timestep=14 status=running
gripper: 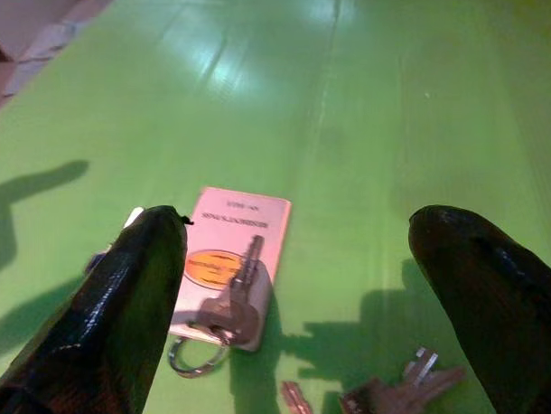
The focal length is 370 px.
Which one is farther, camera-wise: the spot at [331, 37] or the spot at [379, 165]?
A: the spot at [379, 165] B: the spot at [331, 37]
B
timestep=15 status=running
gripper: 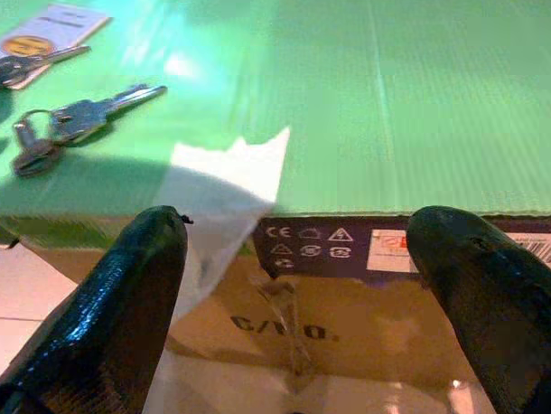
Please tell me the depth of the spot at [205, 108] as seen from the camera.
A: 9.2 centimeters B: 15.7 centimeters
B
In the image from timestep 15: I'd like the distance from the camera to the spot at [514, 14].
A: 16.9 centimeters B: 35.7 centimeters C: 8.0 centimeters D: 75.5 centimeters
A
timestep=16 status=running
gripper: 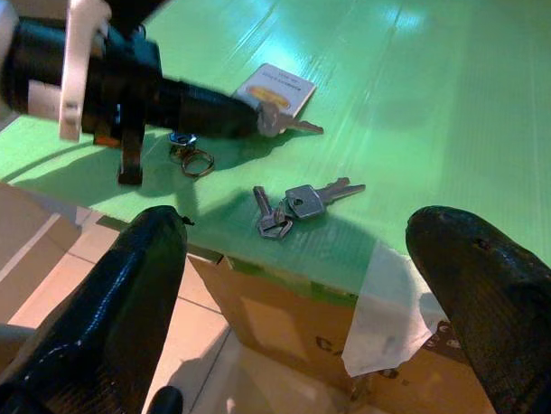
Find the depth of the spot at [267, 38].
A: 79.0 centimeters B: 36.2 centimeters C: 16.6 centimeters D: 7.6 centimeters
B
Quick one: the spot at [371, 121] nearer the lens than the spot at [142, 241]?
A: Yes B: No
B
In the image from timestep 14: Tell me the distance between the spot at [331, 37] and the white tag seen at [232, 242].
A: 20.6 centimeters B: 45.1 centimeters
A
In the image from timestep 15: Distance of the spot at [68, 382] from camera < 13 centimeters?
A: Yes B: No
A
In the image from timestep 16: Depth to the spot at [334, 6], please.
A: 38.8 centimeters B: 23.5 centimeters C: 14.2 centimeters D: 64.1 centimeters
A
